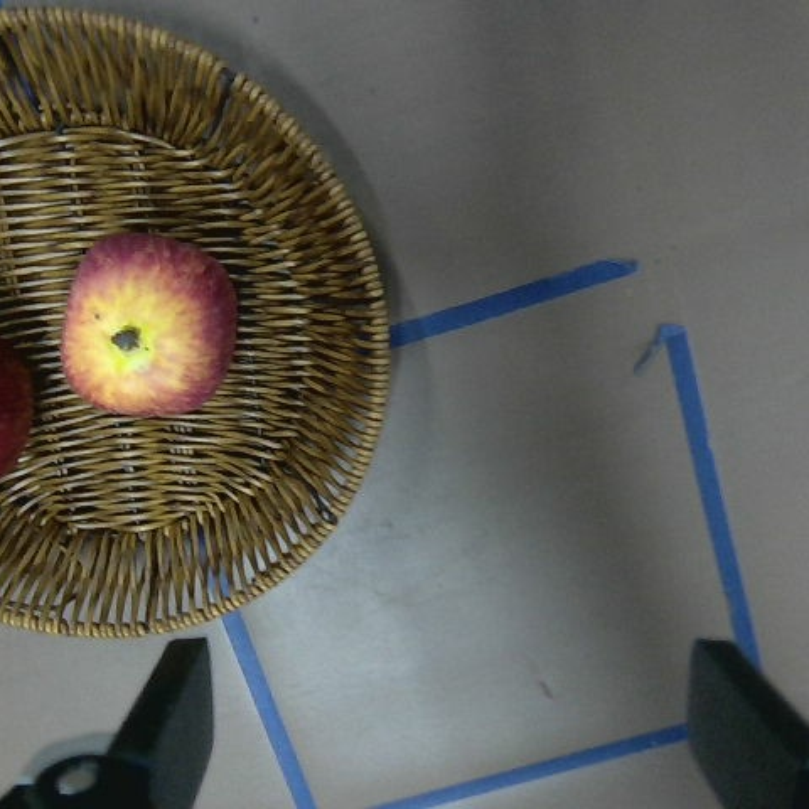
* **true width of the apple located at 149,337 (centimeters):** 6.1
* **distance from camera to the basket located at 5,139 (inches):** 12.5
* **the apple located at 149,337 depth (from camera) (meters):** 0.278
